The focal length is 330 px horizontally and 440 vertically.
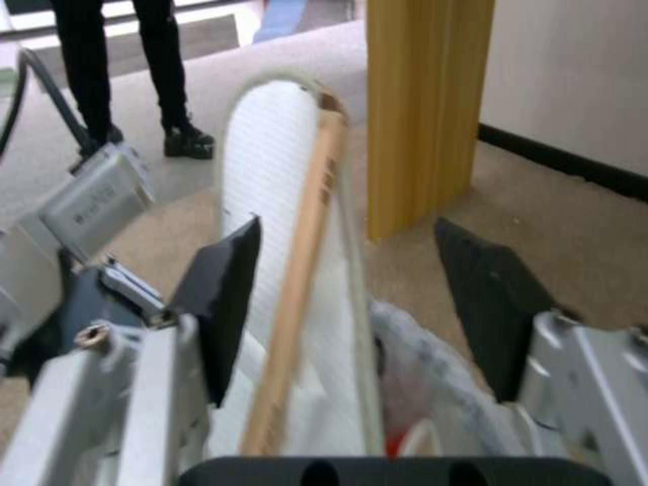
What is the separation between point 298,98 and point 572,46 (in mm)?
1067

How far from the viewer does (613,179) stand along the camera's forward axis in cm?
87.1

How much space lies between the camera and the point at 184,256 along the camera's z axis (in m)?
0.85

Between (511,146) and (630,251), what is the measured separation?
0.45 meters

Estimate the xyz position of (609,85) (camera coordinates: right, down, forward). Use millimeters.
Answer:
(756, -313, 857)

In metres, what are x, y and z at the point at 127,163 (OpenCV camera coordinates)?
(-0.090, -0.027, 0.147)

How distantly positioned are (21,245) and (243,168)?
10.0 cm

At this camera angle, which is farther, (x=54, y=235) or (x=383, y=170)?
(x=383, y=170)

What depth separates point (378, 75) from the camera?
0.69 metres

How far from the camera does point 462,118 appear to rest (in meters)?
0.89

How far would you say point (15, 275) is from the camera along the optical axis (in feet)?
0.43

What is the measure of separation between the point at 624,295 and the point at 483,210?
313mm

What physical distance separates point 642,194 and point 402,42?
697mm

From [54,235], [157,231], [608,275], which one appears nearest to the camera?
[54,235]

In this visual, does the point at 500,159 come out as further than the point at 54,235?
Yes

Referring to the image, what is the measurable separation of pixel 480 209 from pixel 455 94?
23.4 centimetres

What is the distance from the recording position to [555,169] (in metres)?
0.96

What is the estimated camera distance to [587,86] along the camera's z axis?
2.951 feet

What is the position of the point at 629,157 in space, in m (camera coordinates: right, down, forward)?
(0.814, -0.170, 0.863)

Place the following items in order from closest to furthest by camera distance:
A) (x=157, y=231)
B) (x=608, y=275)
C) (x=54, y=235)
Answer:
(x=54, y=235) < (x=608, y=275) < (x=157, y=231)

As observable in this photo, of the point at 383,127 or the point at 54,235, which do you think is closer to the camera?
the point at 54,235

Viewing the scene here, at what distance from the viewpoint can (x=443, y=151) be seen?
2.945 ft

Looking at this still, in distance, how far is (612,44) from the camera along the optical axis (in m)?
0.83
